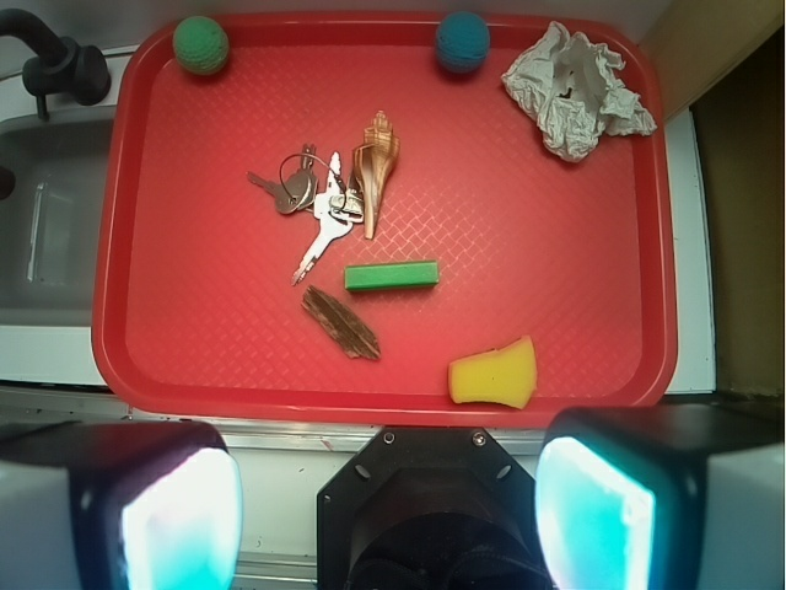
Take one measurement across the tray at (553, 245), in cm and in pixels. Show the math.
True span ≈ 41.9 cm
Edges: (103, 212), (671, 225)
Span in the image = √((671 − 103)² + (225 − 212)²) = 568 px
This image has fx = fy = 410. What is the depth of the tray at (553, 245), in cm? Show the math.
Distance = focal length × true span / span in the image = 410 × 41.9 / 568 = 30.2 cm
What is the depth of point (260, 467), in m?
0.291
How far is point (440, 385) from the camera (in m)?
0.287
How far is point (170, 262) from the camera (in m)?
0.304
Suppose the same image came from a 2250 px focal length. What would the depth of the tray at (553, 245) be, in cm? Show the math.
Distance = focal length × true span / span in the image = 2250 × 41.9 / 568 = 166.0 cm
